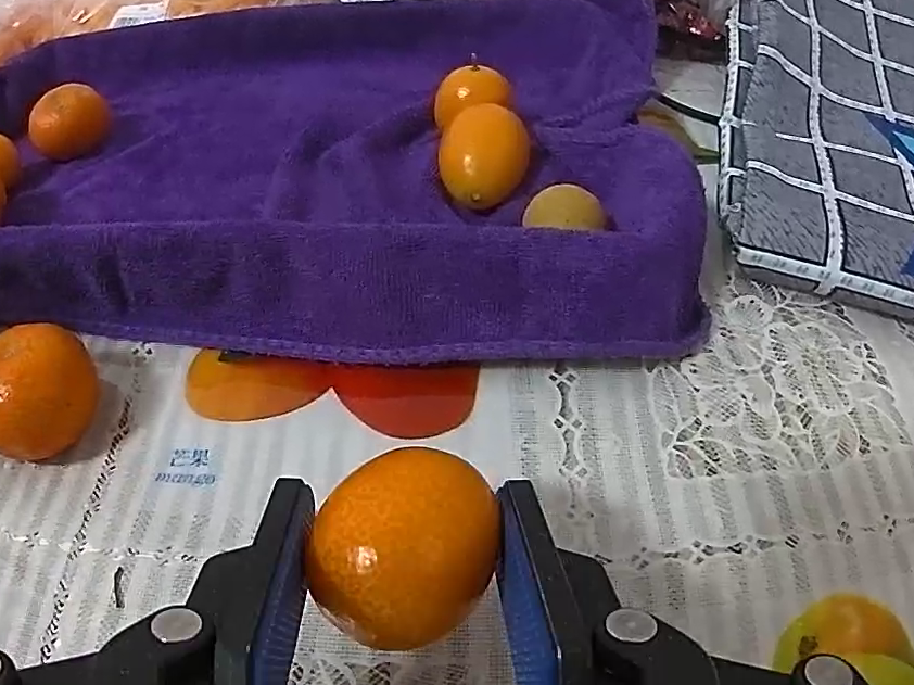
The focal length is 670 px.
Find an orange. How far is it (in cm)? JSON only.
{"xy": [404, 538], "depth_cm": 9.9}
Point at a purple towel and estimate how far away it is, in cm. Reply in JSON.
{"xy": [295, 240], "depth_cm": 17.2}
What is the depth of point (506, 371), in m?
0.178
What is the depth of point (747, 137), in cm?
22.2
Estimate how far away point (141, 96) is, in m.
0.342
